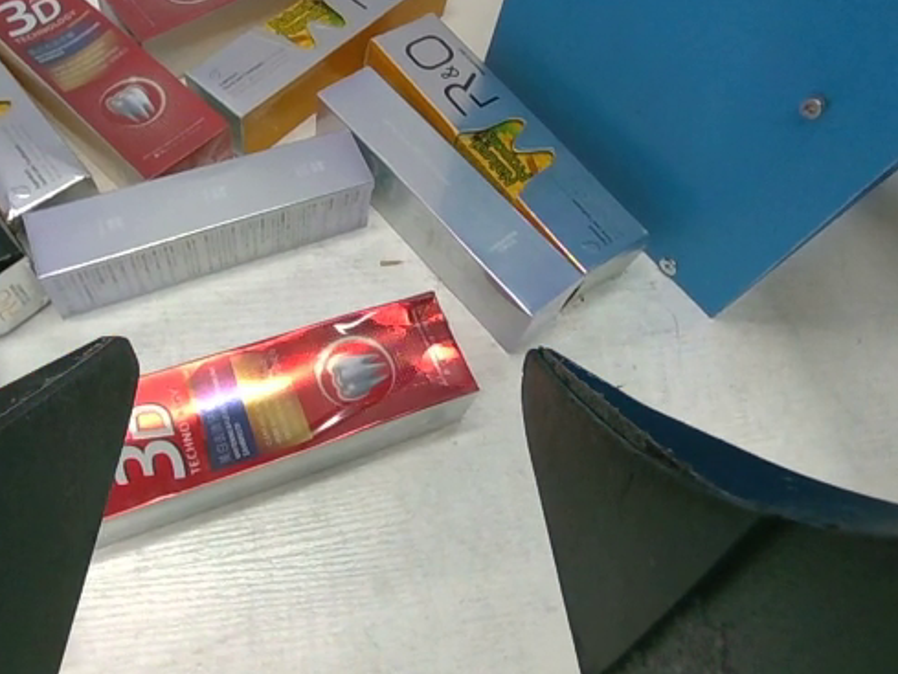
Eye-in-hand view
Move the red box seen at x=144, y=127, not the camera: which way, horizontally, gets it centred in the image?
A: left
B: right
B
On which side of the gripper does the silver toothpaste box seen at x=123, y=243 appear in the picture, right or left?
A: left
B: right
A
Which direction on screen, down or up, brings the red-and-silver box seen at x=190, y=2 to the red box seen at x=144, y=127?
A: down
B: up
A
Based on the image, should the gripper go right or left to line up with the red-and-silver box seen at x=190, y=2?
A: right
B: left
B
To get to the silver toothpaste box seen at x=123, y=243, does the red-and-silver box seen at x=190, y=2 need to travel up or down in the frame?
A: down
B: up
A
